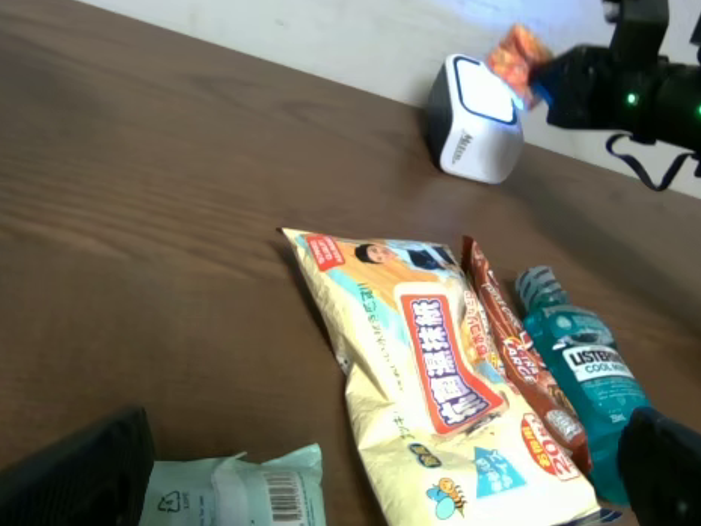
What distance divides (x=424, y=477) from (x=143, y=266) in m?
0.200

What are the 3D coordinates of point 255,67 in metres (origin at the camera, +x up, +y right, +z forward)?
(0.215, -0.103, 0.543)

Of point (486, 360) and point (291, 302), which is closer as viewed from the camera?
point (486, 360)

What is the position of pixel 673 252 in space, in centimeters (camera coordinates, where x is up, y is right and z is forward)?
(1.3, 39.6, 57.2)

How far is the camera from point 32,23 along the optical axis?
45.3cm

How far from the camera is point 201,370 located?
26.3 centimetres

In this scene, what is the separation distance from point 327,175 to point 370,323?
7.88 inches

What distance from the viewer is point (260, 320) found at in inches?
11.77

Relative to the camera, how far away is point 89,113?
38.9 centimetres

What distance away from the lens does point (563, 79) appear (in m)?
0.400

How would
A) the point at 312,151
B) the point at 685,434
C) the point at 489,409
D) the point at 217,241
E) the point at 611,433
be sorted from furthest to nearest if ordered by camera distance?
the point at 312,151
the point at 217,241
the point at 611,433
the point at 489,409
the point at 685,434

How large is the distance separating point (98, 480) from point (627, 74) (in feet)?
1.372

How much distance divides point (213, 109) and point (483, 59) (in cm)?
33.2

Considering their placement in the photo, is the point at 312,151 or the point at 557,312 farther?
the point at 312,151

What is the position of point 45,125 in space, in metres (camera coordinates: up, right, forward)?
(0.098, -0.217, 0.362)

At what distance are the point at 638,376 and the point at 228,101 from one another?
433mm

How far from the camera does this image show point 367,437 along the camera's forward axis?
23.9 centimetres

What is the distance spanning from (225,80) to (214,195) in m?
0.188

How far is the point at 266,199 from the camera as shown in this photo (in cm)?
38.4

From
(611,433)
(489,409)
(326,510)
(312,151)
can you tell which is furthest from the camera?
(312,151)

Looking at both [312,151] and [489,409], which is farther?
[312,151]

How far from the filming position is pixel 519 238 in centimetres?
46.8

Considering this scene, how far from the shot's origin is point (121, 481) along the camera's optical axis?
0.290 feet
